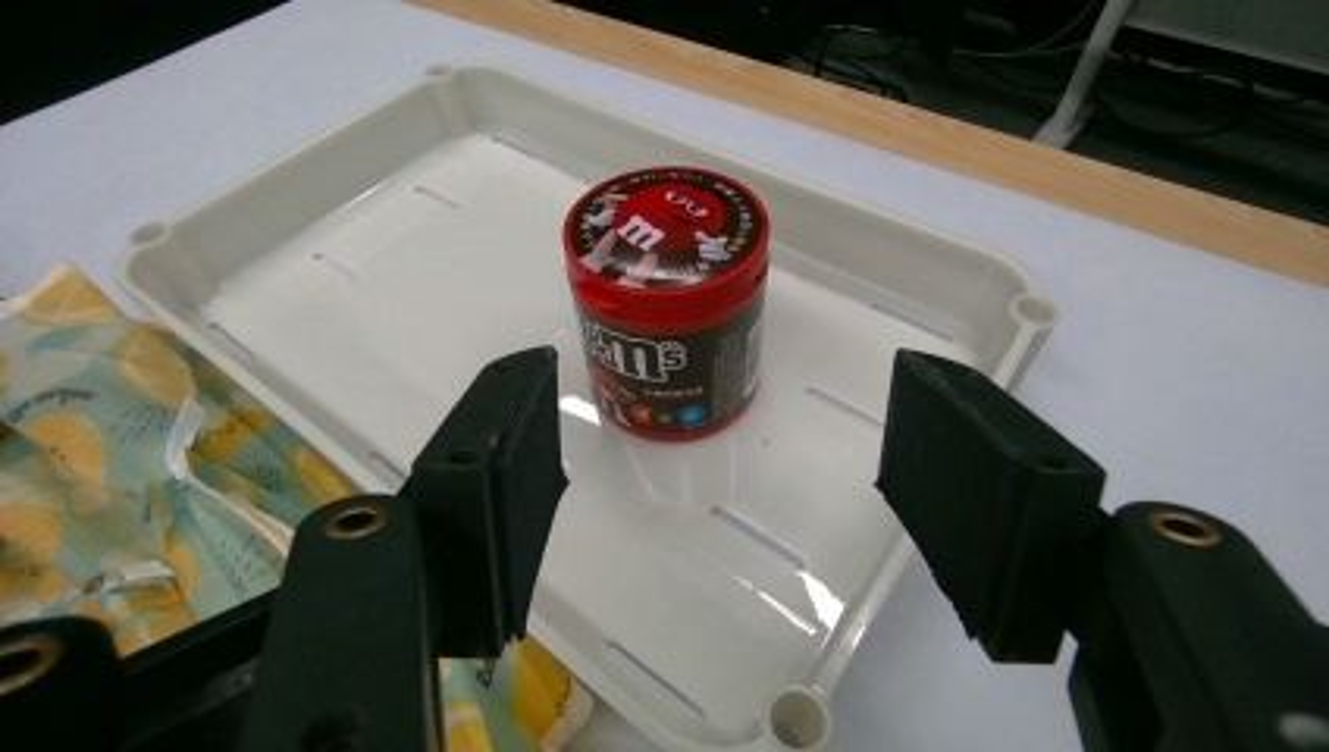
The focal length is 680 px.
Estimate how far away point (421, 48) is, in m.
0.458
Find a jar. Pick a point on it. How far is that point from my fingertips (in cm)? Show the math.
Where the fingertips would meet: at (717, 415), depth ≈ 11.2 cm
Jar: at (675, 305), depth ≈ 19.3 cm
Forward = object depth - fingertip depth = 19.3 - 11.2 = 8.1 cm
Right of the fingertips ≈ -0.5 cm
Down from the fingertips ≈ -2.6 cm
Total distance = √(forward² + right² + down²) = √(8.1² + (-0.5)² + (-2.6)²) = 8.5 cm
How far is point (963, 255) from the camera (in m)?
0.256
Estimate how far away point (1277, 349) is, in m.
0.263
